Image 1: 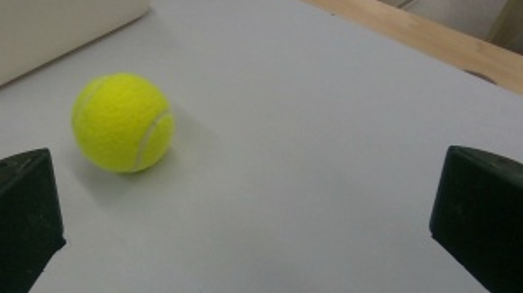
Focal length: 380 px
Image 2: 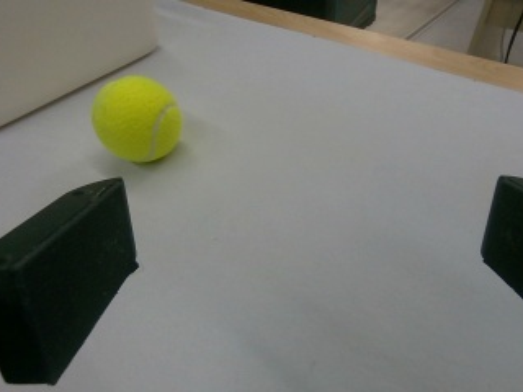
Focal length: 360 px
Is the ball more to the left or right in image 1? Left.
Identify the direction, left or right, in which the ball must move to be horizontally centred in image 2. Right.
